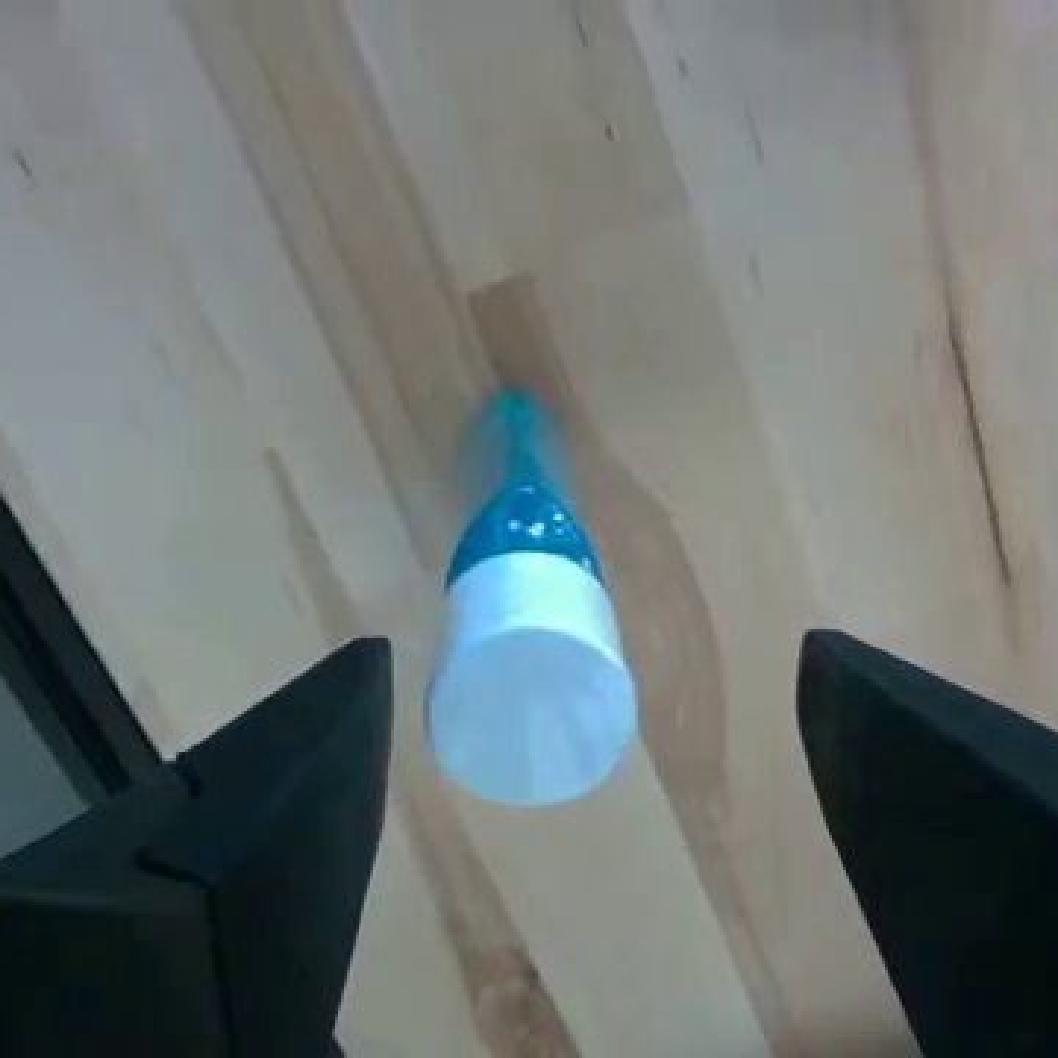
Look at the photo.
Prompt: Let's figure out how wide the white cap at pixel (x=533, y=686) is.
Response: 2 centimeters

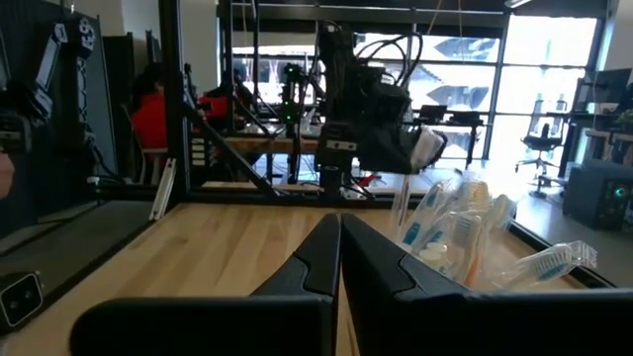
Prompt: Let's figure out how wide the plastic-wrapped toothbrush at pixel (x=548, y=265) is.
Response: 2 centimeters

